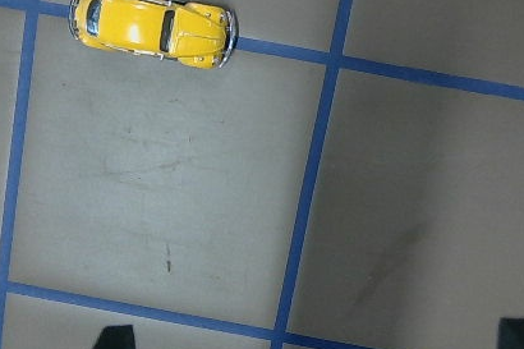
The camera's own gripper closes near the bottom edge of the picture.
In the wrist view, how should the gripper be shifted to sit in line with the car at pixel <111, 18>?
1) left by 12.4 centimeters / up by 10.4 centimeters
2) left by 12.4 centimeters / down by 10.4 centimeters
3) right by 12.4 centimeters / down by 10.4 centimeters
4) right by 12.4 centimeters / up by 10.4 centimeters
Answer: 1
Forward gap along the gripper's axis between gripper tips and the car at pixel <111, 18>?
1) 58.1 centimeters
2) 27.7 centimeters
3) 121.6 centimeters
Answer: 2
